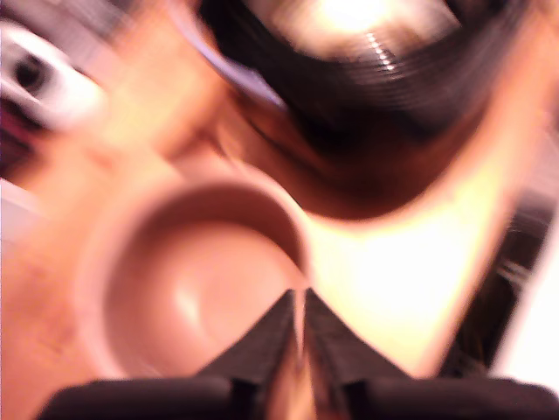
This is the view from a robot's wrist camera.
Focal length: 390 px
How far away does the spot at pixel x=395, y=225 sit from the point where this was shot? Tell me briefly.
Its depth is about 37.0 cm.
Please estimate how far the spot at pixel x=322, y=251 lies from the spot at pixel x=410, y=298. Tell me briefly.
8.6 cm or so.
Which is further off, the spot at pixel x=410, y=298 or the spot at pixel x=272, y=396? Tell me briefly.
I'd go with the spot at pixel x=410, y=298.
